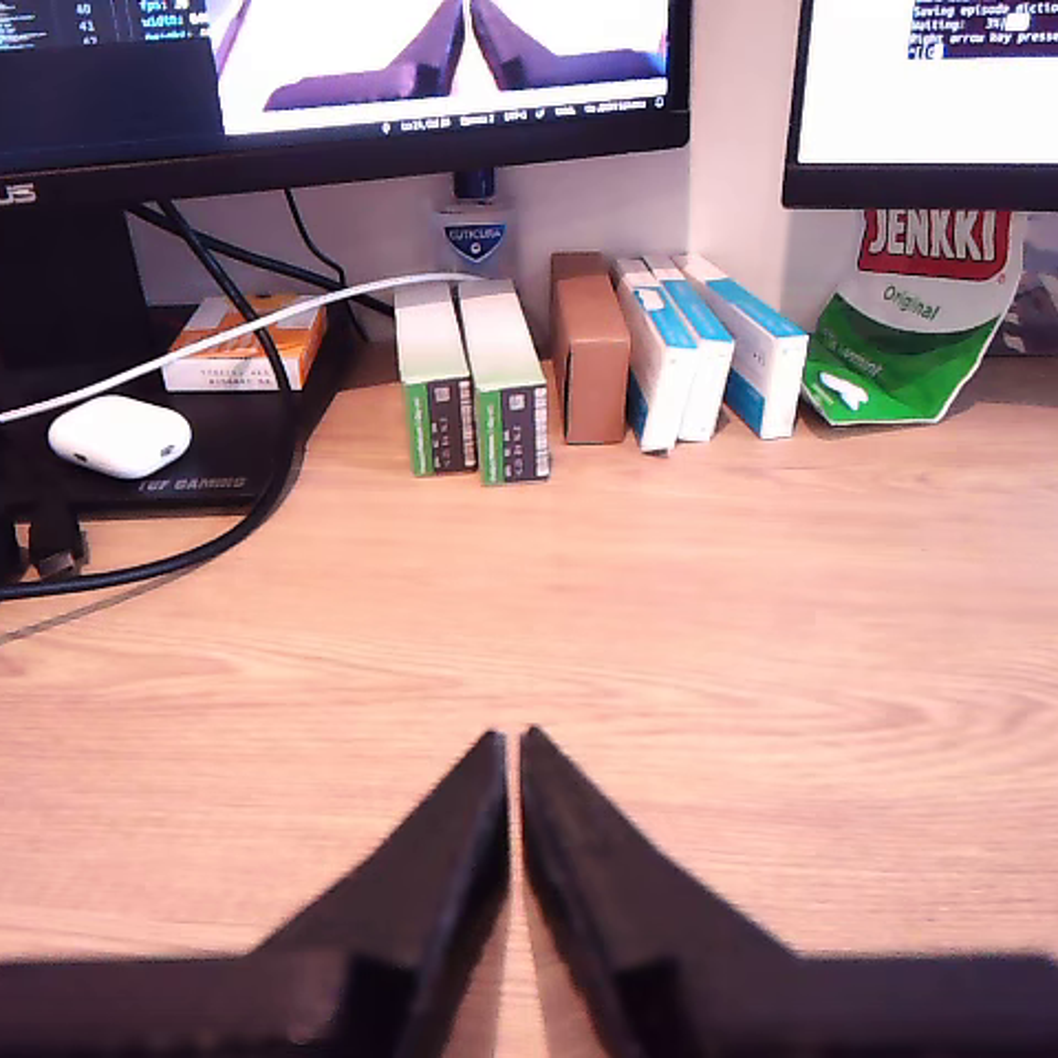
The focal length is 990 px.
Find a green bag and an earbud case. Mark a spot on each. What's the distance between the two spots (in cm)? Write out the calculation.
Green bag: at (904, 331), depth ≈ 52.4 cm
Earbud case: at (122, 433), depth ≈ 44.4 cm
Gap across the image ≈ 38.5 cm
Depth gap = 52.4 - 44.4 = 8.0 cm
Distance = √(gap across the image² + depth gap²) = √(38.5² + 8.0²) = 39.3 cm
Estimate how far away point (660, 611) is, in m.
0.369
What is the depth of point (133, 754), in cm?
31.6
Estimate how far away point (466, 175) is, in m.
0.542
